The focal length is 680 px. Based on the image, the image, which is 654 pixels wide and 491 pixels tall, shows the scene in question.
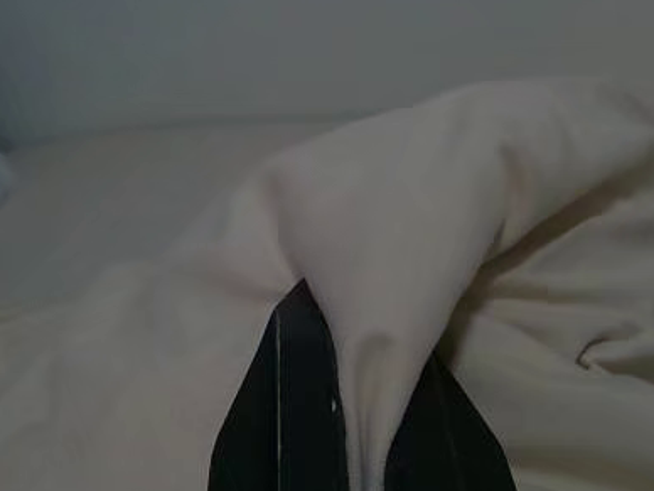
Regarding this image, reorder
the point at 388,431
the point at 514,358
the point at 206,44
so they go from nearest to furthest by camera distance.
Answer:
1. the point at 388,431
2. the point at 514,358
3. the point at 206,44

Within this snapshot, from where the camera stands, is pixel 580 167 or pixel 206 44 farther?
pixel 206 44

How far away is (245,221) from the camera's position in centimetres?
13.4

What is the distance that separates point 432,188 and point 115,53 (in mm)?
894

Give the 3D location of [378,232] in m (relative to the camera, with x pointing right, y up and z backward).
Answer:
(0.007, 0.002, -0.097)

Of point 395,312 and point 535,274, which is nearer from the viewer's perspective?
point 395,312

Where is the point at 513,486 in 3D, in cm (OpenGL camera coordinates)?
(1.8, -2.3, -6.8)

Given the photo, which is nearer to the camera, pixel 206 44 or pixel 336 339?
pixel 336 339

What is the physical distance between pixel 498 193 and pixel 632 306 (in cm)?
3.7

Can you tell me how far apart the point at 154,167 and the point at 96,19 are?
0.745 ft

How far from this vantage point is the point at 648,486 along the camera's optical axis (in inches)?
3.88

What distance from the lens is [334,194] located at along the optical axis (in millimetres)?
114

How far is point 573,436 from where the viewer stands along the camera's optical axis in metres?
0.101

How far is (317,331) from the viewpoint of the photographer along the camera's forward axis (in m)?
0.082

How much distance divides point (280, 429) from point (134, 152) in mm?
892

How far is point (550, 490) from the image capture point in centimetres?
10.1

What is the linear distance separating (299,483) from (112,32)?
0.926 metres

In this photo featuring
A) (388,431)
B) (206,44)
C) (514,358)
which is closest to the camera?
(388,431)

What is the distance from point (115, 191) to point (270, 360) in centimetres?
78.1

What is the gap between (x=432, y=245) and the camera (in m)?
0.094

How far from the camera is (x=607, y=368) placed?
11.2cm

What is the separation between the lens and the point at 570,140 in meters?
0.124

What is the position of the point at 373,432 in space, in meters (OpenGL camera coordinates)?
(0.005, -0.020, -0.075)
